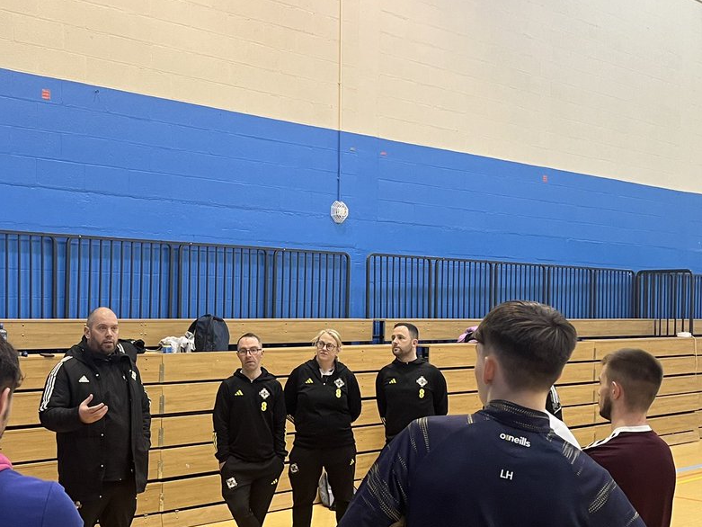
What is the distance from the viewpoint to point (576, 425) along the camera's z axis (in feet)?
40.1

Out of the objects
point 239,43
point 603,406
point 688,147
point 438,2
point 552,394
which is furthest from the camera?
point 688,147

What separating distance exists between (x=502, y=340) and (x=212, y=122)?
820 cm

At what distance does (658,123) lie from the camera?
53.5 ft

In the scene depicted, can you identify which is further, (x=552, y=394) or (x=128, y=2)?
(x=128, y=2)

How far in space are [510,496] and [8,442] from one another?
600 centimetres

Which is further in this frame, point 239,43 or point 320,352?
point 239,43

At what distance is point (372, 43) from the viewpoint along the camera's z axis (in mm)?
11524

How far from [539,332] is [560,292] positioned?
496 inches

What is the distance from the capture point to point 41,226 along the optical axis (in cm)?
848

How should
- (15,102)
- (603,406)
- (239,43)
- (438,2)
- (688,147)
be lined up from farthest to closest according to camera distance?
(688,147) → (438,2) → (239,43) → (15,102) → (603,406)

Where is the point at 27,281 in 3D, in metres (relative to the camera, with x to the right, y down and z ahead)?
(-3.00, 0.16, 8.28)

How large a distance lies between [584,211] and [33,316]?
940cm

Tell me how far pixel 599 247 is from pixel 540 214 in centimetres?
166

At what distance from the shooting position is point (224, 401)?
6561 millimetres

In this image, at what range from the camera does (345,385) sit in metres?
6.94

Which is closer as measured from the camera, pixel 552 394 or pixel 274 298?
pixel 552 394

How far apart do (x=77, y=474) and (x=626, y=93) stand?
12644 mm

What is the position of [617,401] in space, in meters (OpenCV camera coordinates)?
(0.92, 0.48, 3.18)

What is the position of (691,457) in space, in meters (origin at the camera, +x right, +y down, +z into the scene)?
(4.73, 2.70, 12.82)

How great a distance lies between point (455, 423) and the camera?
203 centimetres

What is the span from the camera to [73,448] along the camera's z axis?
17.7ft

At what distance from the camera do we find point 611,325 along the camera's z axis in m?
14.3
